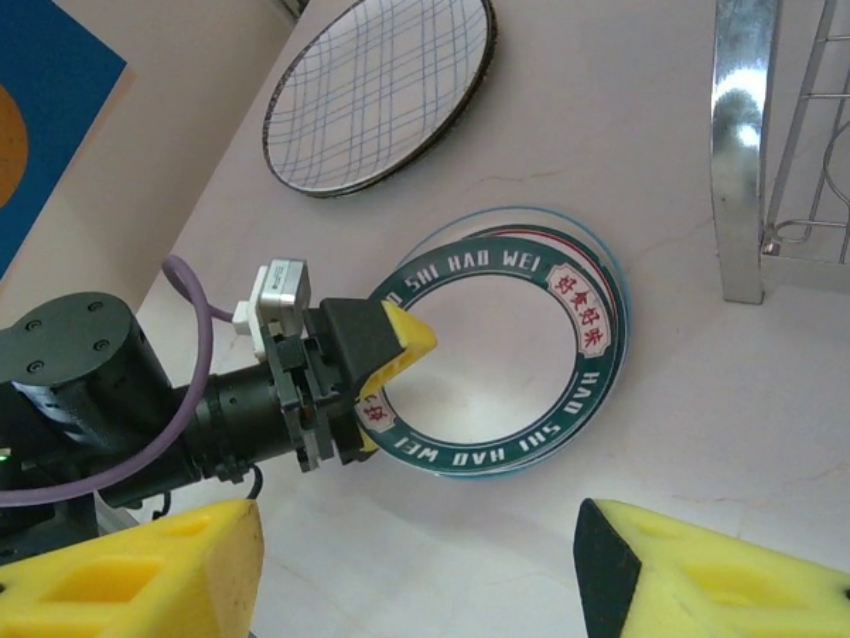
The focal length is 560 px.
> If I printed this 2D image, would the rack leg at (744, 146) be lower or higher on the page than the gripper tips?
higher
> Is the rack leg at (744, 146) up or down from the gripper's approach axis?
up
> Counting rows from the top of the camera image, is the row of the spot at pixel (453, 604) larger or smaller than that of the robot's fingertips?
larger
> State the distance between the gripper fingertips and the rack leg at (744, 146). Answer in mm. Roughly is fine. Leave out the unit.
216
